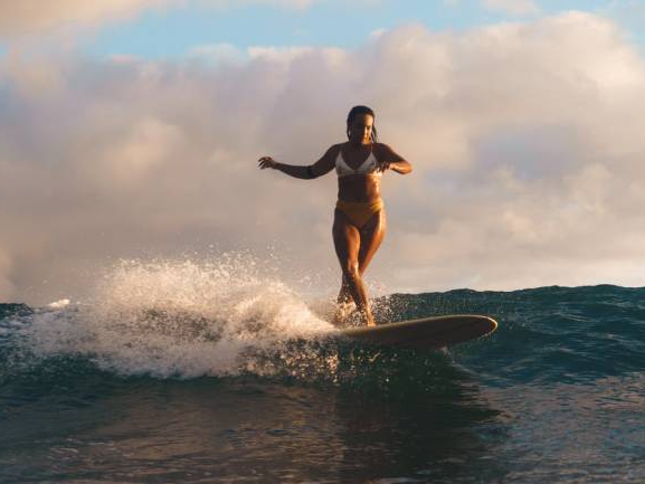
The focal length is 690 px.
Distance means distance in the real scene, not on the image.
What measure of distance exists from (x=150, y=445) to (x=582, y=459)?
10.9ft

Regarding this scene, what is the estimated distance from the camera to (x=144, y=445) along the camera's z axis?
552 cm

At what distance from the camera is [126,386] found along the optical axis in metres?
7.65

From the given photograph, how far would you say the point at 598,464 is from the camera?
16.2ft

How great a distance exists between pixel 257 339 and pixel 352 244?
1.64 meters

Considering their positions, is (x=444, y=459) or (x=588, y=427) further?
(x=588, y=427)

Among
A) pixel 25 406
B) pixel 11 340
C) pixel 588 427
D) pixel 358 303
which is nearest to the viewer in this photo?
pixel 588 427

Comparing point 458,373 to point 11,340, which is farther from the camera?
point 11,340

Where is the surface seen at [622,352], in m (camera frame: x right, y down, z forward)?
(4.13, 1.53, 9.50)

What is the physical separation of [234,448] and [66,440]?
1524 mm

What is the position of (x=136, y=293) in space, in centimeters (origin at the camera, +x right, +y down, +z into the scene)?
(-273, 76, 1007)

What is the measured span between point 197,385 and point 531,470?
3982mm

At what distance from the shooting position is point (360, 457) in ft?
16.6

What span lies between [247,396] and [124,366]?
2.00 meters

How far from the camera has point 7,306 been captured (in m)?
14.9

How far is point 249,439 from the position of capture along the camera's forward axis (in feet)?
18.6

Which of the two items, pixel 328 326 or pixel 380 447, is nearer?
pixel 380 447

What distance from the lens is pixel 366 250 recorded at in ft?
28.6

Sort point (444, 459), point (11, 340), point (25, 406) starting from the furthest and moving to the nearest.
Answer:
point (11, 340) > point (25, 406) > point (444, 459)

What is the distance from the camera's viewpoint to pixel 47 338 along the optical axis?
31.1ft

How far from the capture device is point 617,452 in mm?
5278

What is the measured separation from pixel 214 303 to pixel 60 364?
215 cm

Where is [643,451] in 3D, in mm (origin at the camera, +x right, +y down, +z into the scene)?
(2478, 1615, 5324)
